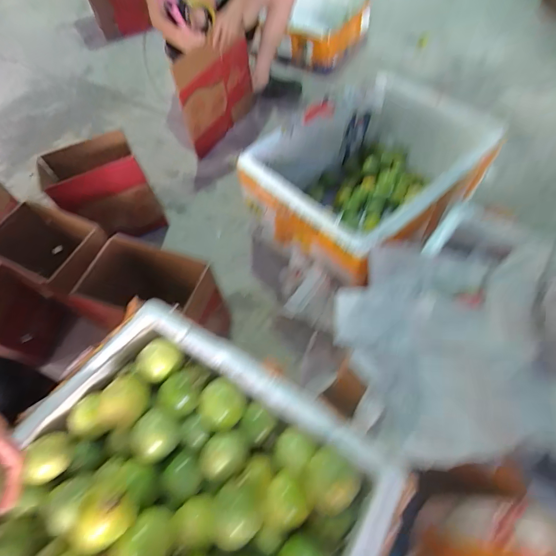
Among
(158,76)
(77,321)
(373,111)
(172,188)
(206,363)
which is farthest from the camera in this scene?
(158,76)

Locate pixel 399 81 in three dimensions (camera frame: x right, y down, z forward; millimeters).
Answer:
(392, -631, 1079)

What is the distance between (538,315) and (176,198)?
1143mm

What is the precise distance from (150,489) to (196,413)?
0.102 metres

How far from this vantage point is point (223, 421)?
454 millimetres

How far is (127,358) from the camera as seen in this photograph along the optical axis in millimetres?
506

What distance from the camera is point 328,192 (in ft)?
4.030

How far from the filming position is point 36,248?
3.228ft

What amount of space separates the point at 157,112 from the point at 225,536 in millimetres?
1669

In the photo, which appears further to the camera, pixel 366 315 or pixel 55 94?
pixel 55 94

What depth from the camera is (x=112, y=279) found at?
2.428 feet

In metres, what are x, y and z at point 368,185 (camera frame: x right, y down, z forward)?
(0.311, -0.316, 1.151)

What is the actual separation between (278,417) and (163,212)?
0.879 metres

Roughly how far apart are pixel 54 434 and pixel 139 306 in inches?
8.01

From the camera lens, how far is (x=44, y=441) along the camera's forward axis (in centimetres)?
44.0

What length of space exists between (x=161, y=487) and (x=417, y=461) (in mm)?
337

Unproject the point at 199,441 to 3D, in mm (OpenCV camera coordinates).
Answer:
(-112, 232, 475)

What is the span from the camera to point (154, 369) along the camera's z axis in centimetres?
49.4

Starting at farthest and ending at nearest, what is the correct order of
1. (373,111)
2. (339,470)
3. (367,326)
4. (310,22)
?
(310,22)
(373,111)
(367,326)
(339,470)

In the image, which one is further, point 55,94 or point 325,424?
point 55,94

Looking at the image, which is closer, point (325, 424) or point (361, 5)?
point (325, 424)

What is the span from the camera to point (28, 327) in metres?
0.899

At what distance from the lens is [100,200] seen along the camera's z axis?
103.0cm
